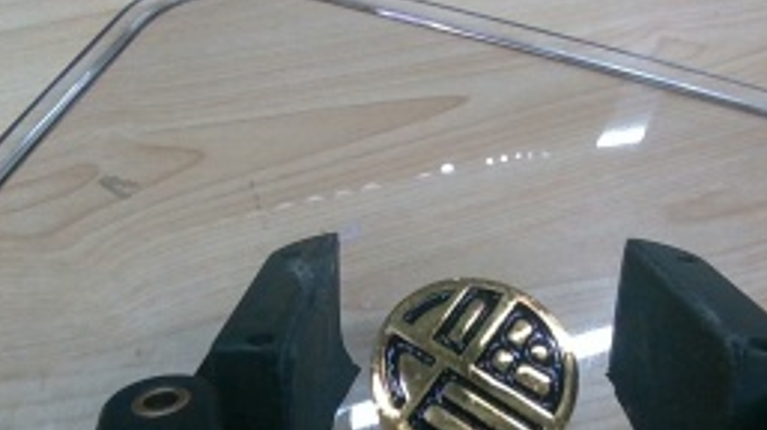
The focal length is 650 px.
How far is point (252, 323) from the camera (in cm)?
7.9
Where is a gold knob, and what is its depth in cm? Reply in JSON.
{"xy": [476, 368], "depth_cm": 10.2}
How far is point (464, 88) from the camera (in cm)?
18.5
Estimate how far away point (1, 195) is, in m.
0.154
